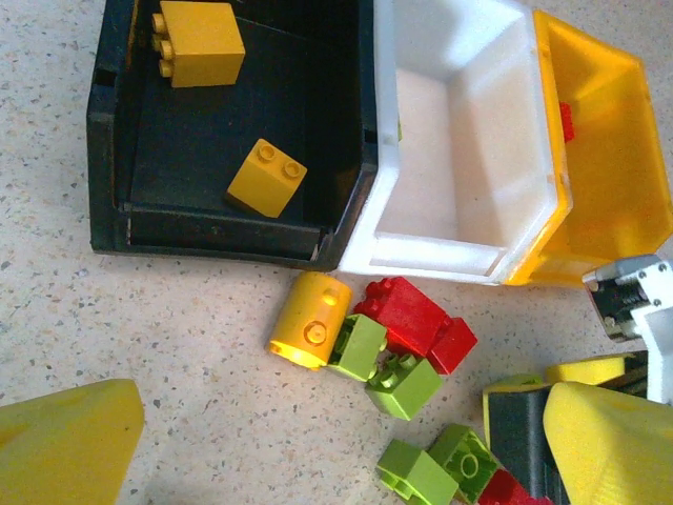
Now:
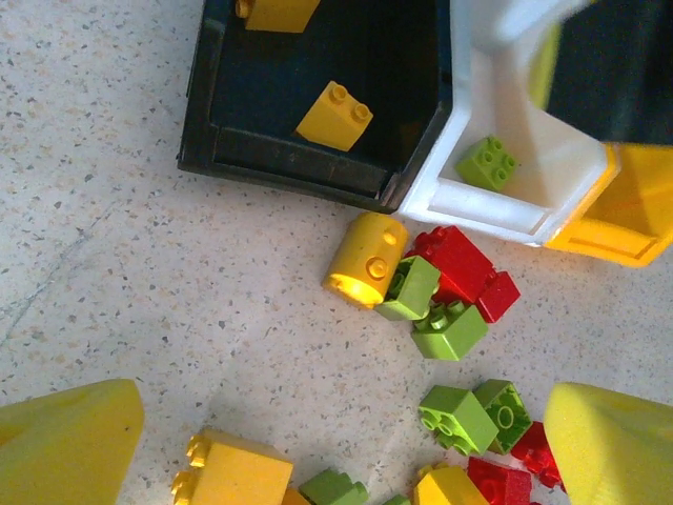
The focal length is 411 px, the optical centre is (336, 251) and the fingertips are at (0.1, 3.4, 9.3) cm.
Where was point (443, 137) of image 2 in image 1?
[373, 193]
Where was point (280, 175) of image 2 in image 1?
[203, 248]
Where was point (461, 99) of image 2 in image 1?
[387, 155]
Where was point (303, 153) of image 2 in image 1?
[226, 224]
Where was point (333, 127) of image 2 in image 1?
[265, 187]
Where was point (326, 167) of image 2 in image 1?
[253, 236]
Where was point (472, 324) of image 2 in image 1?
[425, 378]
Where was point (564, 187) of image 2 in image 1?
[517, 226]
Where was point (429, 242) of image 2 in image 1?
[376, 296]
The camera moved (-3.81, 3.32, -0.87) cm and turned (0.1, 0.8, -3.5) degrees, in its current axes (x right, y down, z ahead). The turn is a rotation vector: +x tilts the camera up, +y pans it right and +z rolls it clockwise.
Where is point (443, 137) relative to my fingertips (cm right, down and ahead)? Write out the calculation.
Match in image 1: (373, 193)
Lens distortion: small
Without the rotation = (373, 193) rotated by (-0.1, -0.8, 3.5) degrees = (371, 196)
Shift in x = 371 − 443 = -72 px
Pixels from centre = 371 − 336 = 35 px
Depth = (focal length × move right − pixels from centre × move ahead) / shift = (411 × (-3.81) − 35 × (-0.87)) / (-72) = (-1565.91 − (-30.45)) / (-72) = -1535.46 / (-72) = 21.3 cm
Right of the camera = (x − centre x) × depth / focal length = (443 − 336) × 21.3 / 411 = 5.5 cm
Down from the camera = (y − centre y) × depth / focal length = (137 − 251) × 21.3 / 411 = -5.9 cm
Offset = (right, down, depth) − fingertips = (5.5, -5.9, 21.3) − (0.1, 3.4, 9.3) = (5.4, -9.3, 12.0) cm
Between the fingers? no
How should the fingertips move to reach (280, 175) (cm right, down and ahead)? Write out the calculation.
Match in image 1: (203, 248)
Lens distortion: small
Without the rotation = (203, 248) rotated by (-0.1, -0.8, 3.5) degrees = (197, 240)
Shift in x = 197 − 280 = -83 px
Pixels from centre = 197 − 336 = -139 px
Depth = (focal length × move right − pixels from centre × move ahead) / shift = (411 × (-3.81) − (-139) × (-0.87)) / (-83) = (-1565.91 − 120.93) / (-83) = -1686.84 / (-83) = 20.3 cm
Right of the camera = (x − centre x) × depth / focal length = (280 − 336) × 20.3 / 411 = -2.8 cm
Down from the camera = (y − centre y) × depth / focal length = (175 − 251) × 20.3 / 411 = -3.8 cm
Offset = (right, down, depth) − fingertips = (-2.8, -3.8, 20.3) − (0.1, 3.4, 9.3) = (-2.9, -7.2, 11.0) cm
Between the fingers? no
